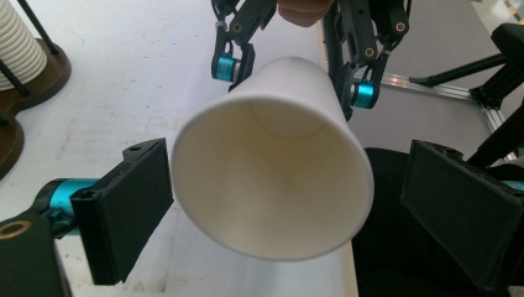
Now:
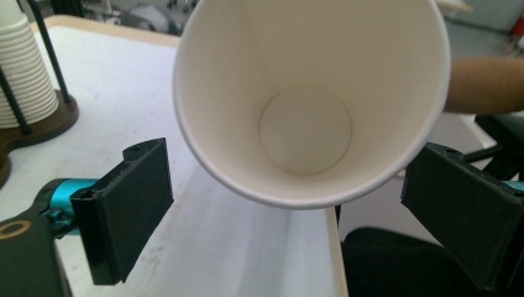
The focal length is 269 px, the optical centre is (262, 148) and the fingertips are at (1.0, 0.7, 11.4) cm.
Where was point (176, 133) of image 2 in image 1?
[175, 77]
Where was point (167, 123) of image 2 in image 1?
[164, 66]
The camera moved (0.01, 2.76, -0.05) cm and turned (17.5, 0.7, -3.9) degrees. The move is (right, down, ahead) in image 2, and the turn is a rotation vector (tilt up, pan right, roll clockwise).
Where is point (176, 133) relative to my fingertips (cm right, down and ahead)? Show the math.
Same point in image 1: (175, 77)
Lens distortion: small
With the camera's turn undone = (175, 77) rotated by (-17.5, -0.7, 3.9) degrees = (177, 155)
Disparity in y = 155 - 133 = 22 px
Pixels from centre = 155 - 148 = 7 px
Depth = (focal length · move down - pixels from centre · move ahead) / disparity = (269 · 2.76 - 7 · (-0.05)) / 22 = (742.44 - (-0.35)) / 22 = 742.79 / 22 = 33.8 cm
Right of the camera = (x - centre x) · depth / focal length = (176 - 262) · 33.8 / 269 = -10.8 cm
Down from the camera = (y - centre y) · depth / focal length = (133 - 148) · 33.8 / 269 = -1.9 cm
Offset = (right, down, depth) - fingertips = (-10.8, -1.9, 33.8) - (1.0, 0.7, 11.4) = (-11.8, -2.6, 22.4) cm
If I closed now, would that point be between the fingertips? no
